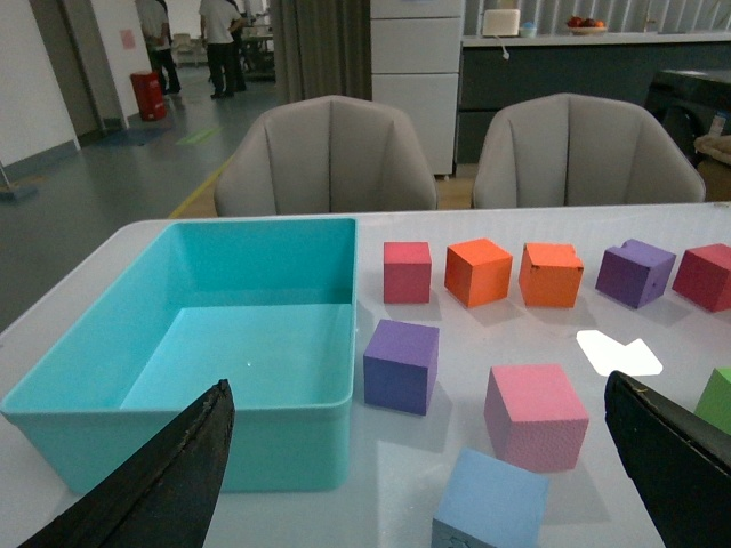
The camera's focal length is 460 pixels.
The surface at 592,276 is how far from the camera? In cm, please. 63.5
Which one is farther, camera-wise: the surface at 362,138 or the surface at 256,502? surface at 362,138
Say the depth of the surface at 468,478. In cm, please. 29.7
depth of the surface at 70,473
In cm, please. 33.7
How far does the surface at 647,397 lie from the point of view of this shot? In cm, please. 8.7
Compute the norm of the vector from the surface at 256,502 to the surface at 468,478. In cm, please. 16.9
